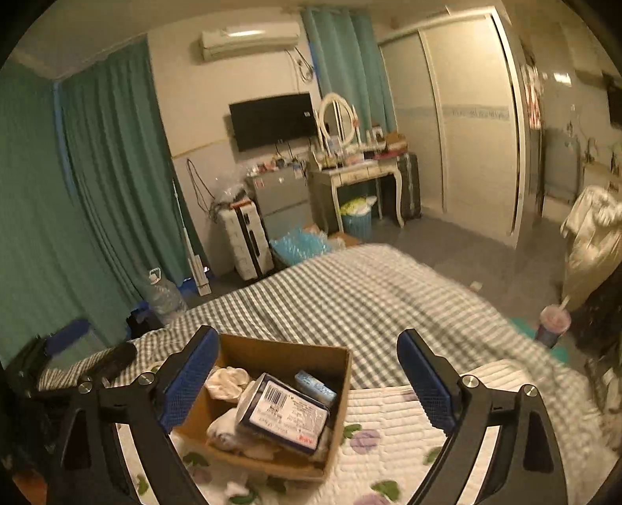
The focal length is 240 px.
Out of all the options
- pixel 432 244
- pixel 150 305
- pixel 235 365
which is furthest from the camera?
pixel 432 244

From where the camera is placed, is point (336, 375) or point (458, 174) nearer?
point (336, 375)

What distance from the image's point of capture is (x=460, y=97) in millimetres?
1462

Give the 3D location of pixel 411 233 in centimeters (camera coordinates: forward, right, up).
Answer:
(211.7, 92.7, 17.8)

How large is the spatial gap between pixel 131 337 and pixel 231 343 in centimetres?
174.1

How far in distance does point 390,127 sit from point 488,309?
2.447 metres

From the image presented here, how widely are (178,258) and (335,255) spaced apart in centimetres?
178.4

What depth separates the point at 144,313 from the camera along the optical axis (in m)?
1.659

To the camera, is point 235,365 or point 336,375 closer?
point 336,375

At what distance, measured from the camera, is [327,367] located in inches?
13.45

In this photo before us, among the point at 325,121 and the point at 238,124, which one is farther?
the point at 325,121

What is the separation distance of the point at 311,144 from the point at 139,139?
1.526 metres

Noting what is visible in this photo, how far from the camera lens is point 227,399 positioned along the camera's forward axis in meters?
0.306

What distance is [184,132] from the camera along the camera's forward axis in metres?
1.609

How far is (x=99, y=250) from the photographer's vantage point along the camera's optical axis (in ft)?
4.913

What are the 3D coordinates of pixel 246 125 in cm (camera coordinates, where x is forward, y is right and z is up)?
(173.7, -52.0, 103.3)

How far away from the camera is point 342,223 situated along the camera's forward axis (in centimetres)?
208.4

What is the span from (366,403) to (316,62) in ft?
8.269

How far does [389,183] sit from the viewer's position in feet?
7.298

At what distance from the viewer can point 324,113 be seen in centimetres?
198.2

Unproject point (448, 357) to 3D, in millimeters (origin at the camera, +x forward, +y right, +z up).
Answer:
(354, 245, -183)

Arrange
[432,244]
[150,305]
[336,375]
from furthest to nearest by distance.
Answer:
[432,244], [150,305], [336,375]

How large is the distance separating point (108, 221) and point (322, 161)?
1.935m
